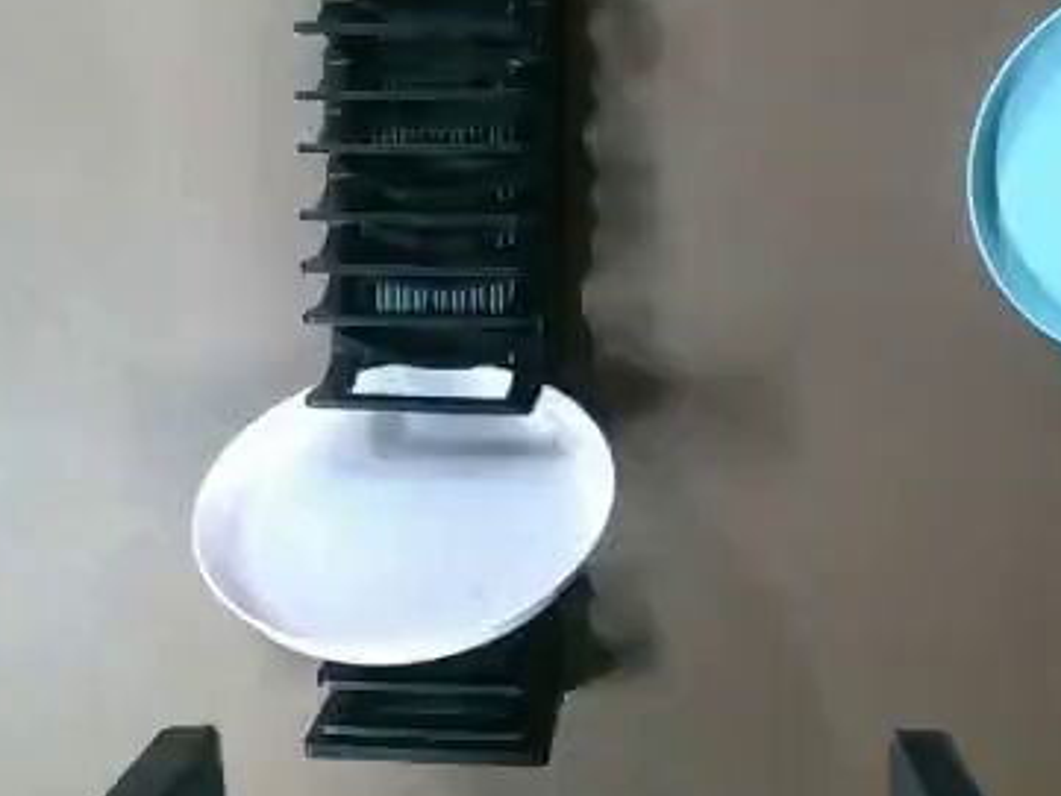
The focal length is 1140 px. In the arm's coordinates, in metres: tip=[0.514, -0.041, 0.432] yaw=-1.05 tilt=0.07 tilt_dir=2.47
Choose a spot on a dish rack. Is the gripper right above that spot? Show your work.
Dish rack: at (451, 130)
Going straight down, the gripper lands at: (667, 330)
Error right in the picture ≈ -0.101 m
Error up in the picture ≈ 0.099 m
Picture right, in the arm's axes = (cos(yaw), sin(yaw)) = (cos(-1.05), sin(-1.05)) = (0.498, -0.867)
Picture up, in the arm's axes = (-sin(yaw), cos(yaw)) = (0.867, 0.498)
Move = error right · picture right + error up · picture up = -0.101 · (0.498, -0.867) + 0.099 · (0.867, 0.498) = (0.036, 0.137) m
Target = tip + move = (0.514, -0.041) + (0.036, 0.137) = (0.550, 0.096) m
Length of the move = √(0.036² + 0.137²) = 0.142 m
Lined up (within 0.02 m)? 0.142 ≥ 0.02, so no
